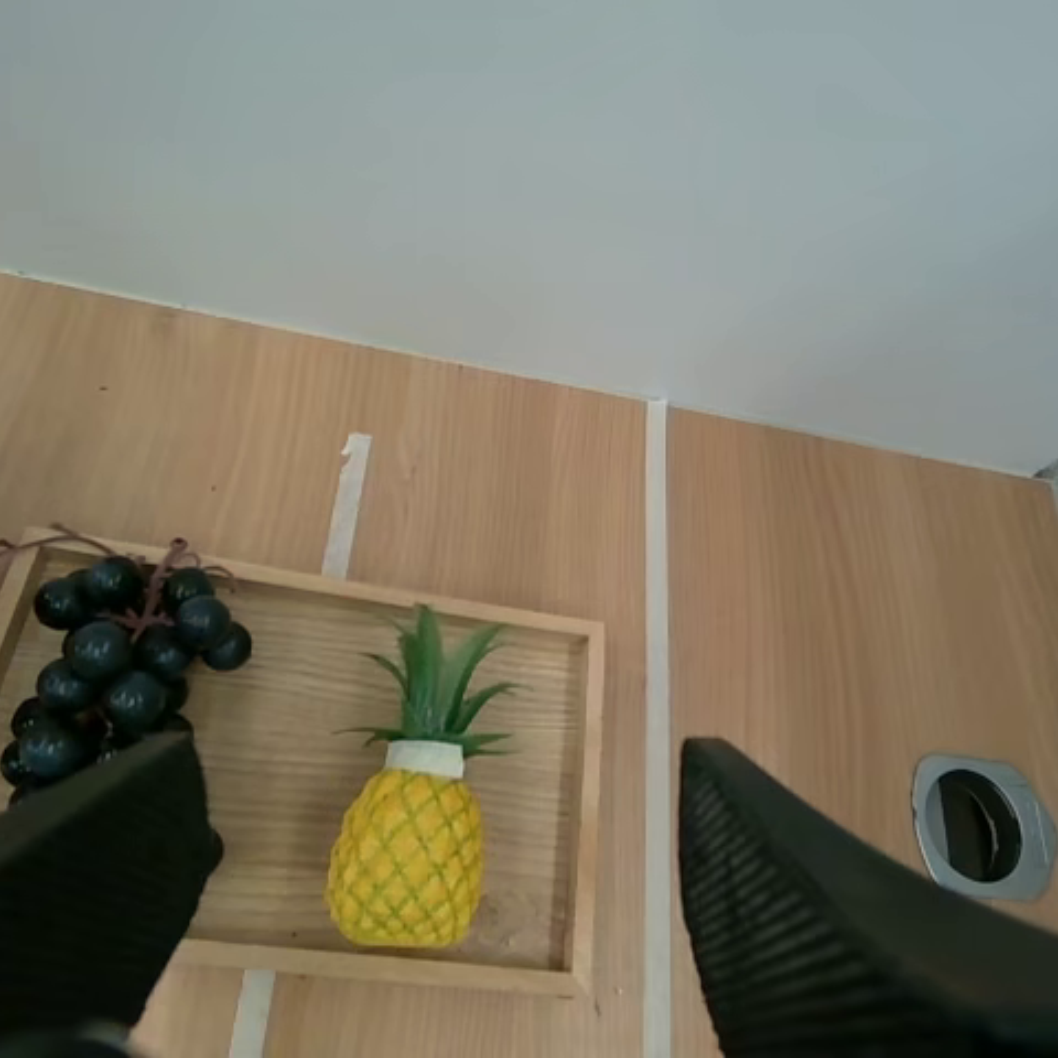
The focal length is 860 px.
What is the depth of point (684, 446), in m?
0.494
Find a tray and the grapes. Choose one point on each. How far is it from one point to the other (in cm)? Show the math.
Tray: pixel (578, 664), depth ≈ 41.0 cm
Grapes: pixel (117, 664), depth ≈ 30.7 cm
Gap across the image ≈ 17.2 cm
Depth gap = 41.0 − 30.7 = 10.3 cm
Straight-line distance = √(gap across the image² + depth gap²) = √(17.2² + 10.3²) = 20.0 cm
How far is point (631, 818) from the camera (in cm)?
39.5
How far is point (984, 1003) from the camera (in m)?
0.053
